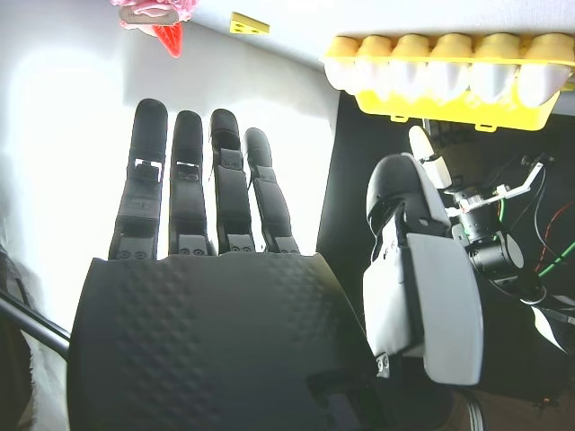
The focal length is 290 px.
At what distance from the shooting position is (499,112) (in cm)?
39.0

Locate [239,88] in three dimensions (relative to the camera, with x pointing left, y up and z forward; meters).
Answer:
(0.080, 0.213, 0.445)

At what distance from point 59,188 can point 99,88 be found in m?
0.13

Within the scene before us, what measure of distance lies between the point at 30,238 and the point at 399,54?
18.79 inches

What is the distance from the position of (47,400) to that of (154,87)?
0.45m

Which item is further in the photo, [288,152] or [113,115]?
[288,152]

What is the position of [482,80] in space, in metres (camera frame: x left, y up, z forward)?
(-0.202, 0.151, 0.289)

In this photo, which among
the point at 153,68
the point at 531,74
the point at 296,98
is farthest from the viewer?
the point at 296,98

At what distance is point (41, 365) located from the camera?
36.6 cm

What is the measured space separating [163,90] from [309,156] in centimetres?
29.3

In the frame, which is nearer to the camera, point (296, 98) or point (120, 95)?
point (120, 95)

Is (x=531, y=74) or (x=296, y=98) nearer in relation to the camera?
(x=531, y=74)

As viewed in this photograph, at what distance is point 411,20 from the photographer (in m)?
0.29

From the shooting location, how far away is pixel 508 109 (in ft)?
1.21

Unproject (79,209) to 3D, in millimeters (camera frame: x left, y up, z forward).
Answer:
(258, 17, 341)

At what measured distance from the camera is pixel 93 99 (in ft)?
1.07

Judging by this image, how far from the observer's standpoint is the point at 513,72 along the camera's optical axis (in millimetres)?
272

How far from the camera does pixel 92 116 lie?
1.080 feet

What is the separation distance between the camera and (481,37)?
296mm

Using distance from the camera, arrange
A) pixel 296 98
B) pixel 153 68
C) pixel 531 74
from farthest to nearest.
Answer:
pixel 296 98 → pixel 153 68 → pixel 531 74

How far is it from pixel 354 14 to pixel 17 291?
508mm

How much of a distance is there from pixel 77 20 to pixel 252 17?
199 millimetres

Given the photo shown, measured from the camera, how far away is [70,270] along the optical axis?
34.8cm
